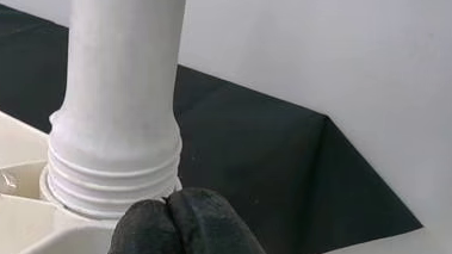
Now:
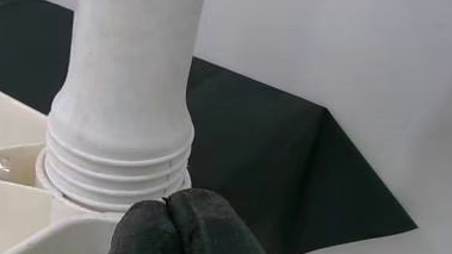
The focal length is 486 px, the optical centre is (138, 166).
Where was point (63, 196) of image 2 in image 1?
[64, 207]
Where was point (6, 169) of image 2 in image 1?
[13, 185]
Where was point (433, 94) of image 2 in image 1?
[429, 98]
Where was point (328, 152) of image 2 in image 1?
[331, 157]
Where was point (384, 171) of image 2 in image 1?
[387, 174]
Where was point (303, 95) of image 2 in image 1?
[304, 104]
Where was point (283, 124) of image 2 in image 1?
[283, 133]
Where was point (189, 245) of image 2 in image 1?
on the gripper
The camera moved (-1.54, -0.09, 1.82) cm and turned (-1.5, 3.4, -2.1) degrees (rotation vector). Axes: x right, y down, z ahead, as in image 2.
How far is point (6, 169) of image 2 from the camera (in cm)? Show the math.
Same point in image 1: (13, 185)
Lens distortion: small
With the camera's turn undone = (13, 185) rotated by (1.5, -3.4, 2.1) degrees = (-19, 167)
Shift in x = -19 - 6 = -25 px
Pixels from centre = -19 - 138 = -157 px
Depth = (focal length × move right - pixels from centre × move ahead) / shift = (486 × (-1.54) - (-157) × 1.82) / (-25) = (-748.44 - (-285.74)) / (-25) = -462.7 / (-25) = 18.5 cm
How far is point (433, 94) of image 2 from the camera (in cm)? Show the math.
Same point in image 1: (429, 98)
Lens distortion: small
With the camera's turn undone = (429, 98) rotated by (1.5, -3.4, 2.1) degrees = (395, 97)
Shift in x = 395 - 433 = -38 px
Pixels from centre = 395 - 138 = 257 px
Depth = (focal length × move right - pixels from centre × move ahead) / shift = (486 × (-1.54) - 257 × 1.82) / (-38) = (-748.44 - 467.74) / (-38) = -1216.18 / (-38) = 32.0 cm
